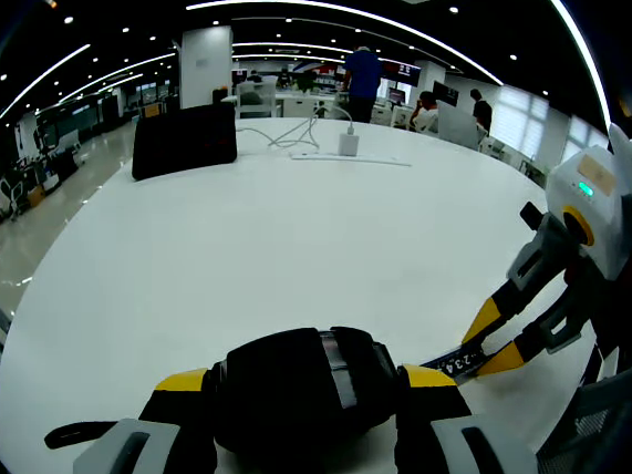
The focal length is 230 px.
Q: From where this photo was taken, how far away is the black tape measure case at pixel (301, 390)?
(A) 11.2 centimeters (B) 6.3 centimeters
A: B
Q: The point at (259, 115) — depth?
(A) 253.5 centimeters (B) 134.7 centimeters (C) 71.6 centimeters (D) 477.2 centimeters
A: A
Q: am i right that the point at (116, 239) is further from camera than the point at (154, 99)
(A) No (B) Yes
A: A
Q: For the log: distance between the point at (410, 196) and the black tape measure case at pixel (301, 390)?
(A) 64.5 centimeters (B) 22.6 centimeters (C) 38.2 centimeters (D) 109.0 centimeters
A: C
Q: Please give distance of the point at (227, 65) from the point at (303, 284).
(A) 604.8 centimeters (B) 861.3 centimeters
A: A
Q: what depth is the point at (410, 196) at
(A) 38.5 centimeters (B) 77.9 centimeters (C) 157.6 centimeters (D) 319.2 centimeters
A: A
